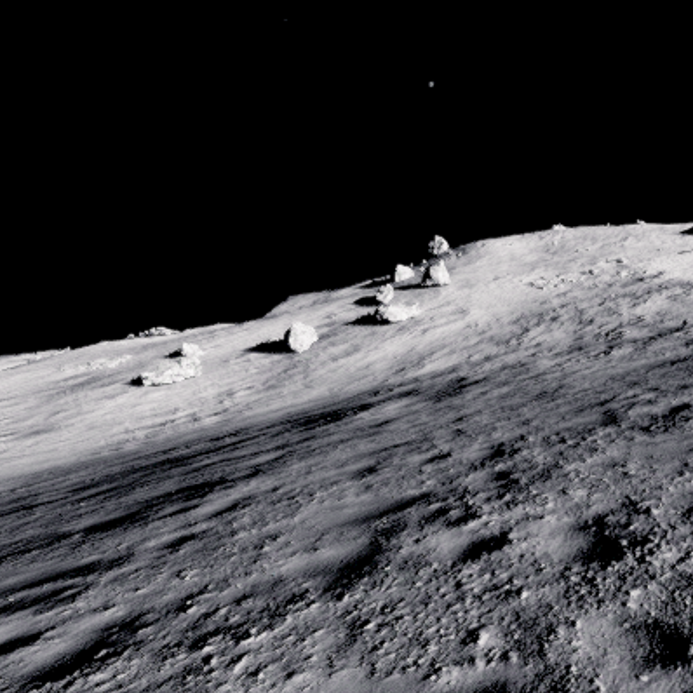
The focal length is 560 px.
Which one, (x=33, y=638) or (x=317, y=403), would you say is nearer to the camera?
(x=33, y=638)

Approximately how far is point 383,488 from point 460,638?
4.28m

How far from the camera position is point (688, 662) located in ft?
9.12

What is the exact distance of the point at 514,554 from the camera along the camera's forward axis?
4.59m

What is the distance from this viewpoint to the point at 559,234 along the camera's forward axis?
7347 cm

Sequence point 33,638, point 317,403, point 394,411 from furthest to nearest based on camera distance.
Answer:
point 317,403
point 394,411
point 33,638

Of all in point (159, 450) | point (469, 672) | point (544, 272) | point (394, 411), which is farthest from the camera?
point (544, 272)

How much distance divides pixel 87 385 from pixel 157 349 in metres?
10.4

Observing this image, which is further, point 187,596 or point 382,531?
point 382,531

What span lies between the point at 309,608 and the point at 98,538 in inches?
207

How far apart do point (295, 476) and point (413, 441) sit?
2.44 meters

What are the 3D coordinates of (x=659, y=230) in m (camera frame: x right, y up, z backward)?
(38.74, 14.31, -64.43)

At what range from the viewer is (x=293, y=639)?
4059 millimetres

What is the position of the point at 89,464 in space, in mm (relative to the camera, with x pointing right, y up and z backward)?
(-9251, -4237, -21837)

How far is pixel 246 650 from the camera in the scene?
4075mm

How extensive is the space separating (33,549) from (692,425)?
379 inches

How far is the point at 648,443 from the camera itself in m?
7.07

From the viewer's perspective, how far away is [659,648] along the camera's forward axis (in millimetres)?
2945

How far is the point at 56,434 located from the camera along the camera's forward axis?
3230 cm

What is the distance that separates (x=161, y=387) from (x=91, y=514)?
28.6 m

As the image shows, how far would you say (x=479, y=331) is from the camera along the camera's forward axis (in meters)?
35.1

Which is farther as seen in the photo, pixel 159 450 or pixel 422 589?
pixel 159 450

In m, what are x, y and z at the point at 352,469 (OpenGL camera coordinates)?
(0.16, -2.06, -9.62)
